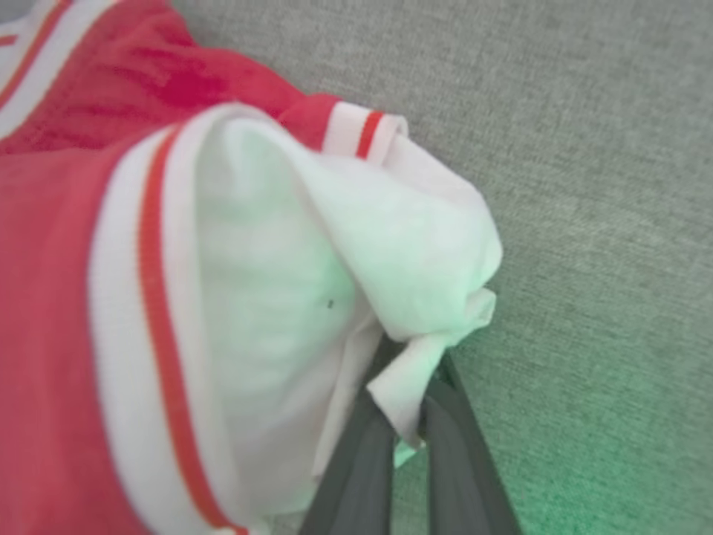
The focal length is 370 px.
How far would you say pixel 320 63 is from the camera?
0.329 feet

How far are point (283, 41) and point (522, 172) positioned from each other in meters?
0.074

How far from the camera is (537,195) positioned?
0.288 ft

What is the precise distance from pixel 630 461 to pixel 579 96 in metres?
0.094

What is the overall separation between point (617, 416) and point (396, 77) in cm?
10.4

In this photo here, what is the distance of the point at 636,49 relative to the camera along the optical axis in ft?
0.276

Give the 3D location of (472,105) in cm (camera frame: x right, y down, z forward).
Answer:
(3.0, -4.2, 9.2)

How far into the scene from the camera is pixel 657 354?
82mm

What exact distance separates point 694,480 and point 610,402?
3.0cm

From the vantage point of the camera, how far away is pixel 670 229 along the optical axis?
81 millimetres

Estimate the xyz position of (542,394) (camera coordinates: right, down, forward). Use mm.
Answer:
(47, 32, 87)

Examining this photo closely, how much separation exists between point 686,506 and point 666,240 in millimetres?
68

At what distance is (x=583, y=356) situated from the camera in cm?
8.5

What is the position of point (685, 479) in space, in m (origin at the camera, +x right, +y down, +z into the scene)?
(0.082, 0.054, 0.080)

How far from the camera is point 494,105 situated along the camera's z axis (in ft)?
0.297

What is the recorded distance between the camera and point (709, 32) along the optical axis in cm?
8.1

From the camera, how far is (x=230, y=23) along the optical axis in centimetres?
10.7

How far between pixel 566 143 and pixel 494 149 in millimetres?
18
